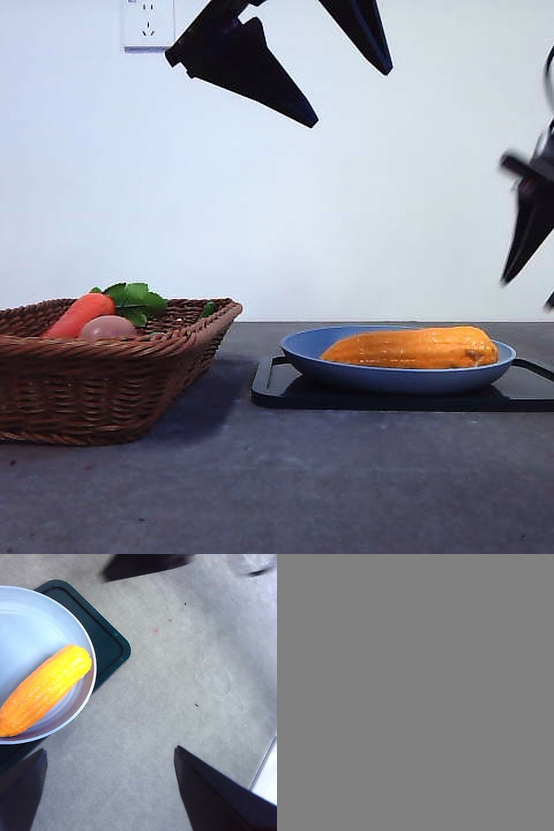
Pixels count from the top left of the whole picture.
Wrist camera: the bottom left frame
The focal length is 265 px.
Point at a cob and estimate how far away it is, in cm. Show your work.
Pixel: (44, 691)
Edge pixels: (26, 677), (54, 705)
Span in pixels = √((54 − 26)² + (705 − 677)²) = 40 px
Real span ≈ 4.5 cm
Distance = focal length × real span / span in pixels = 265 × 4.5 / 40 = 29.8 cm
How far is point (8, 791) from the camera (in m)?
0.09
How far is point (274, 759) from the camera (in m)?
0.41
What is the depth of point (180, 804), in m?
0.34
